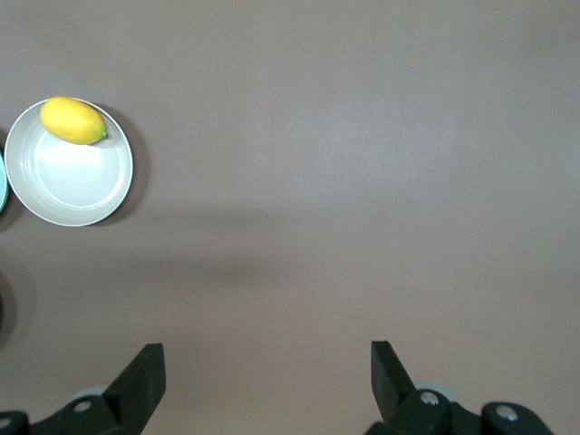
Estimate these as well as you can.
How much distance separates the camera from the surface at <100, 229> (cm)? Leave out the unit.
57.7
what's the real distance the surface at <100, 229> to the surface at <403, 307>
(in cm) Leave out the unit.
52.2
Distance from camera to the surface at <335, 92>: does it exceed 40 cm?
yes
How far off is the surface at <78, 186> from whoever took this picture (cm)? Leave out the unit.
55.9
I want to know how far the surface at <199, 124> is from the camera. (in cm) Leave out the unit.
55.2
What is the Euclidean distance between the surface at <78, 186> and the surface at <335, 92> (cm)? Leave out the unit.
43.6
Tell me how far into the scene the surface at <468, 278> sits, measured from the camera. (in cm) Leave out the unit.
58.0
